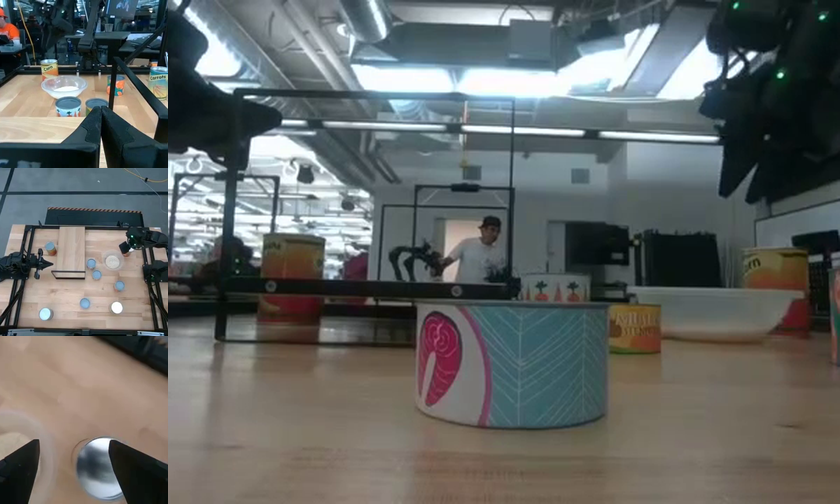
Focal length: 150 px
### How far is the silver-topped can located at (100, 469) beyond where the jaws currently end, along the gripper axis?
Roughly 43 millimetres ahead of the tips.

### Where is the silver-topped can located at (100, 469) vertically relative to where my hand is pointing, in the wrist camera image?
Moving 55 millimetres down aligns it.

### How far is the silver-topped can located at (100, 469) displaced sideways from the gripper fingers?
32 millimetres right, approximately.

